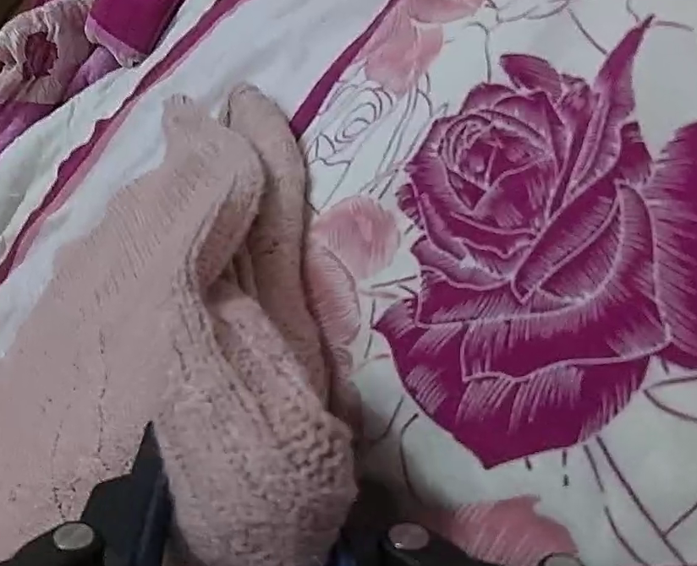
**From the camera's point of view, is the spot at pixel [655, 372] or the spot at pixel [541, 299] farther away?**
the spot at pixel [541, 299]

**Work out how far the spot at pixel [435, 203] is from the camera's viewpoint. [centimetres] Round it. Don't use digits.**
thirteen centimetres

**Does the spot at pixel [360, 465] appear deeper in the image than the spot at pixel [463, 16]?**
no

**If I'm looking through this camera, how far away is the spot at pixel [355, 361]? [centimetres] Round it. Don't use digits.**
twelve centimetres

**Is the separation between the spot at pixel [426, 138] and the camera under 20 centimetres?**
yes

